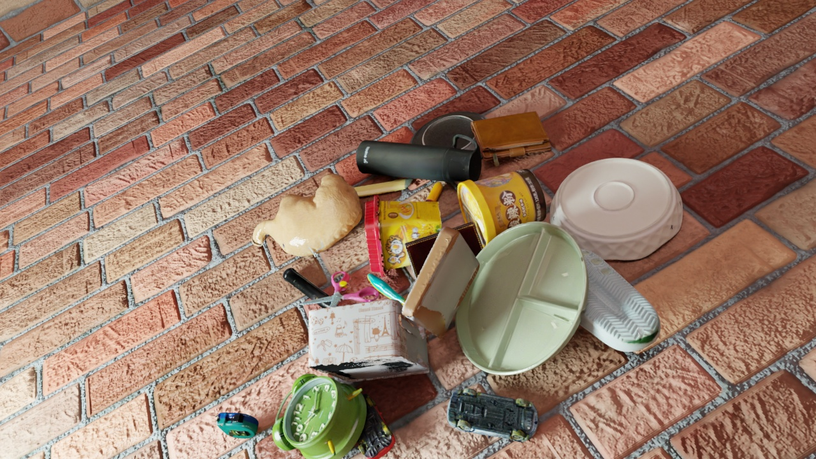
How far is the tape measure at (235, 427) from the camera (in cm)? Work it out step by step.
Opposite edges: (216, 421), (257, 429)
Actual span ≈ 6.2 cm
Span in pixels = sqrt((257 - 216)^2 + (429 - 421)^2) = 42 px
Focal length ≈ 580 px
Depth = focal length * actual span / span in pixels = 580 * 6.2 / 42 = 85.6 cm
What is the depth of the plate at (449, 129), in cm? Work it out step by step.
Opposite edges: (411, 139), (477, 145)
Actual span ≈ 13.3 cm
Span in pixels = sqrt((477 - 411)^2 + (145 - 139)^2) = 66 px
Depth = focal length * actual span / span in pixels = 580 * 13.3 / 66 = 116.9 cm
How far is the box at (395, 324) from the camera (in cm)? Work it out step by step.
Opposite edges: (309, 366), (478, 263)
Actual span ≈ 27.6 cm
Span in pixels = sqrt((478 - 309)^2 + (366 - 263)^2) = 198 px
Depth = focal length * actual span / span in pixels = 580 * 27.6 / 198 = 80.8 cm
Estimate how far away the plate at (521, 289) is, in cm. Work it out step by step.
Opposite edges: (522, 223), (521, 372)
Actual span ≈ 21.3 cm
Span in pixels = sqrt((522 - 521)^2 + (372 - 223)^2) = 149 px
Depth = focal length * actual span / span in pixels = 580 * 21.3 / 149 = 82.9 cm
